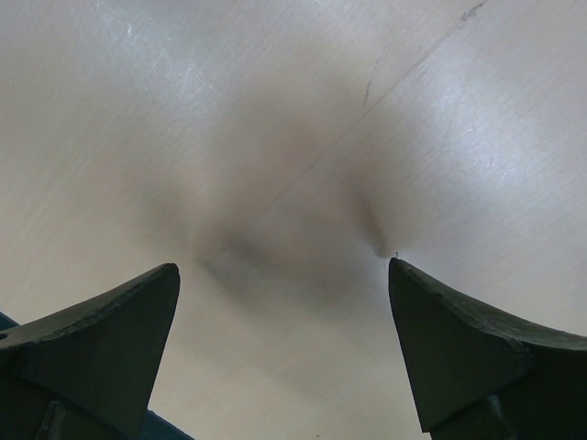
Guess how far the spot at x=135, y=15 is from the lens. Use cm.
Looks like 12.5 cm.
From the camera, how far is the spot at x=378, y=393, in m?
About 0.194 m from the camera.
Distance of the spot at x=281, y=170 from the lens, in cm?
Its depth is about 14.5 cm.
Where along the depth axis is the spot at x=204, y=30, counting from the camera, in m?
Roughly 0.126 m from the viewpoint.
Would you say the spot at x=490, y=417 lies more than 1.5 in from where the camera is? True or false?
true
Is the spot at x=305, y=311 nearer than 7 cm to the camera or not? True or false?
false
